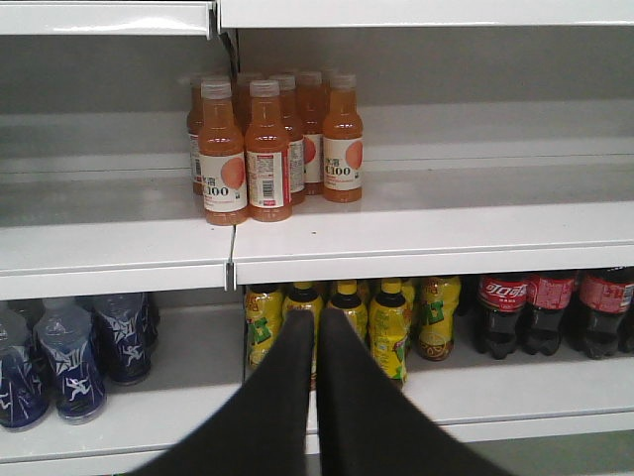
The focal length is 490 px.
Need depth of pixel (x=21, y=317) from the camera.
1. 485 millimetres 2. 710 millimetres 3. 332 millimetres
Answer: 2
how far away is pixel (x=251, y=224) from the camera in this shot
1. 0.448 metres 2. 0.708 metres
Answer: 2
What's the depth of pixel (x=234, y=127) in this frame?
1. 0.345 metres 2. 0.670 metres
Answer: 2
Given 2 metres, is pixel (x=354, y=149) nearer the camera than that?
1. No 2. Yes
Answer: 2
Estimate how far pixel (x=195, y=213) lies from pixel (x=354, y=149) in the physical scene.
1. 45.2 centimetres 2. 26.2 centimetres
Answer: 2
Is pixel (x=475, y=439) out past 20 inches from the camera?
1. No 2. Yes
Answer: 2
